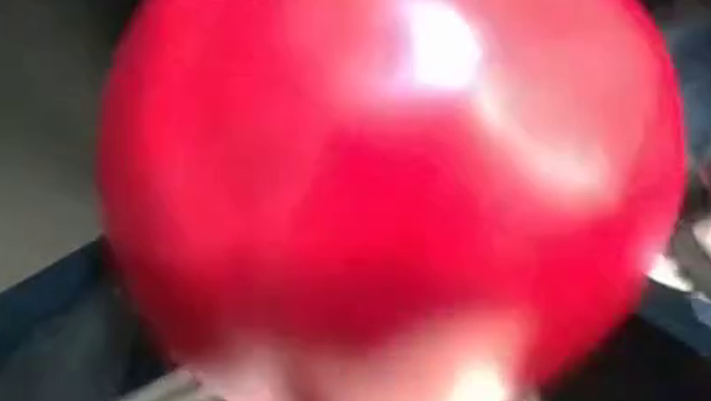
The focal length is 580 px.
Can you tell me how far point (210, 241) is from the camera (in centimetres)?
7.1

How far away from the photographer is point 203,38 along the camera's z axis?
68mm

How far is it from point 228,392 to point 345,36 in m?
0.053

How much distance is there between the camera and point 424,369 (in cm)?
7.5

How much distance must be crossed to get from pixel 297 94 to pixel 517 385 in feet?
0.156

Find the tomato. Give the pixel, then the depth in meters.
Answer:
(390,146), 0.065 meters

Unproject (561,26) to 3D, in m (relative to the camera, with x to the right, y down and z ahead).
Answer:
(0.024, -0.020, 0.070)

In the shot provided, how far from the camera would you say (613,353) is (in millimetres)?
82

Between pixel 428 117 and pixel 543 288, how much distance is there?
0.081ft

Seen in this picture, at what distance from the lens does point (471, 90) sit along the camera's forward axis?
0.065 metres

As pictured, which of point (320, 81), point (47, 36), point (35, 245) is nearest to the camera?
point (320, 81)

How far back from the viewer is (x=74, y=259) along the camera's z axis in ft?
0.274

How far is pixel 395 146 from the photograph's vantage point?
2.56 inches

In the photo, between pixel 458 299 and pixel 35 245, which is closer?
pixel 458 299

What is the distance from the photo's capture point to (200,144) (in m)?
0.068

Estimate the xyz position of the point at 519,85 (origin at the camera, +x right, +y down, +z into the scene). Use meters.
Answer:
(0.018, -0.013, 0.067)

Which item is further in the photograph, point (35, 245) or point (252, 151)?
point (35, 245)

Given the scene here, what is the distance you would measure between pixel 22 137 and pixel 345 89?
7.6cm
